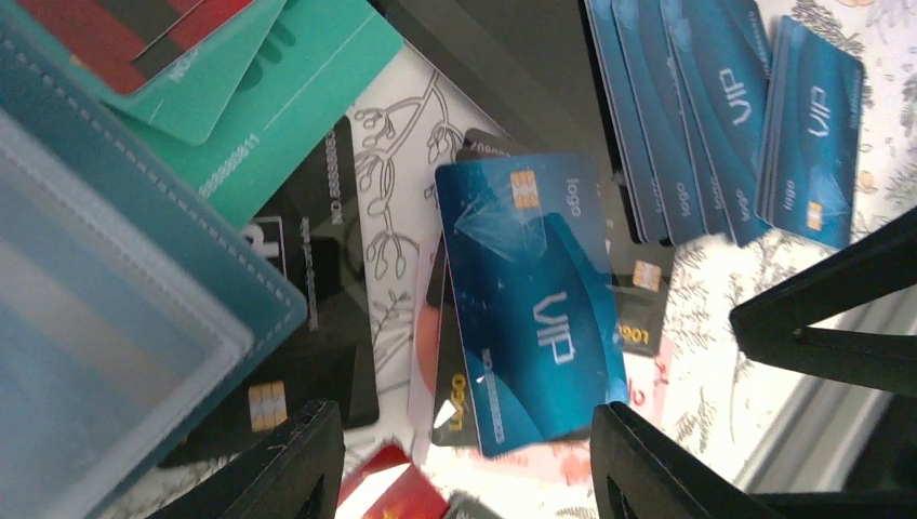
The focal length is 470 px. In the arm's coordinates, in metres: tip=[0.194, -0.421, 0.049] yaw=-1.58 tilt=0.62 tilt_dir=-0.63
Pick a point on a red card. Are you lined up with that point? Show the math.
Red card: pixel (386, 491)
Spot straight below the gripper: (416, 389)
Offset right in the image ≈ -0.009 m
Offset up in the image ≈ -0.027 m
Image right, in the arm's axes = (cos(yaw), sin(yaw)) = (cos(-1.58), sin(-1.58)) = (-0.009, -1.000)
Image up, in the arm's axes = (-sin(yaw), cos(yaw)) = (1.000, -0.009)
Move = offset right × image right + offset up × image up = -0.009 × (-0.009, -1.000) + (-0.027) × (1.000, -0.009) = (-0.027, 0.009) m
New position = tip + move = (0.194, -0.421) + (-0.027, 0.009) = (0.167, -0.412) m
Distance to move = √((-0.027)² + 0.009²) = 0.028 m
Lined up (within 0.02 m)? 0.028 ≥ 0.02, so no
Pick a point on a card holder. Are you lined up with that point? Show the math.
Card holder: pixel (147, 307)
Spot straight below the gripper: (416, 389)
Offset right in the image ≈ -0.061 m
Offset up in the image ≈ 0.025 m
Image right, in the arm's axes = (cos(yaw), sin(yaw)) = (cos(-1.58), sin(-1.58)) = (-0.009, -1.000)
Image up, in the arm's axes = (-sin(yaw), cos(yaw)) = (1.000, -0.009)
Move = offset right × image right + offset up × image up = -0.061 × (-0.009, -1.000) + 0.025 × (1.000, -0.009) = (0.026, 0.061) m
New position = tip + move = (0.194, -0.421) + (0.026, 0.061) = (0.220, -0.360) m
Distance to move = √(0.026² + 0.061²) = 0.066 m
Lined up (within 0.02 m)? 0.066 ≥ 0.02, so no
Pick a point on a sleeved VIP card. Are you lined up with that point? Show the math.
Sleeved VIP card: pixel (813, 145)
Spot straight below the gripper: (416, 389)
Offset right in the image ≈ 0.167 m
Offset up in the image ≈ 0.084 m
Image right, in the arm's axes = (cos(yaw), sin(yaw)) = (cos(-1.58), sin(-1.58)) = (-0.009, -1.000)
Image up, in the arm's axes = (-sin(yaw), cos(yaw)) = (1.000, -0.009)
Move = offset right × image right + offset up × image up = 0.167 × (-0.009, -1.000) + 0.084 × (1.000, -0.009) = (0.082, -0.168) m
New position = tip + move = (0.194, -0.421) + (0.082, -0.168) = (0.276, -0.589) m
Distance to move = √(0.082² + (-0.168)²) = 0.187 m
Lined up (within 0.02 m)? 0.187 ≥ 0.02, so no
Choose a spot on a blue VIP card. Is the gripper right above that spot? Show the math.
Blue VIP card: pixel (520, 204)
Spot straight below the gripper: (416, 389)
Offset right in the image ≈ 0.032 m
Offset up in the image ≈ 0.052 m
Image right, in the arm's axes = (cos(yaw), sin(yaw)) = (cos(-1.58), sin(-1.58)) = (-0.009, -1.000)
Image up, in the arm's axes = (-sin(yaw), cos(yaw)) = (1.000, -0.009)
Move = offset right × image right + offset up × image up = 0.032 × (-0.009, -1.000) + 0.052 × (1.000, -0.009) = (0.052, -0.032) m
New position = tip + move = (0.194, -0.421) + (0.052, -0.032) = (0.246, -0.453) m
Distance to move = √(0.052² + (-0.032)²) = 0.061 m
Lined up (within 0.02 m)? 0.061 ≥ 0.02, so no
